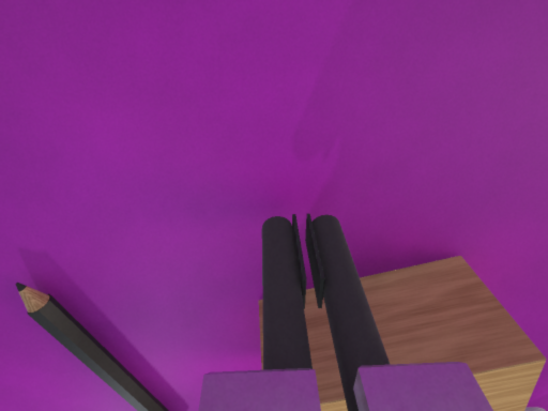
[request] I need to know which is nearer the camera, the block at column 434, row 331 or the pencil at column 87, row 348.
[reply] It looks like the block is nearer.
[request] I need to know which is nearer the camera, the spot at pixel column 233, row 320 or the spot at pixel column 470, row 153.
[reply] It looks like the spot at pixel column 470, row 153 is nearer.
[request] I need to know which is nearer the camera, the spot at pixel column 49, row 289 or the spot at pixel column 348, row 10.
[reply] It looks like the spot at pixel column 348, row 10 is nearer.
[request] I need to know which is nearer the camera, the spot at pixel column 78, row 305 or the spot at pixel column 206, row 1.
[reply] It looks like the spot at pixel column 206, row 1 is nearer.
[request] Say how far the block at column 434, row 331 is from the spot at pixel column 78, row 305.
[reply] Around 150 mm, point to point.
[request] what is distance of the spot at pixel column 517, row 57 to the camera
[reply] It's about 102 mm away.
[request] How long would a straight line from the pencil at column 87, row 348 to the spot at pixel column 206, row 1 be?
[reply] approx 153 mm
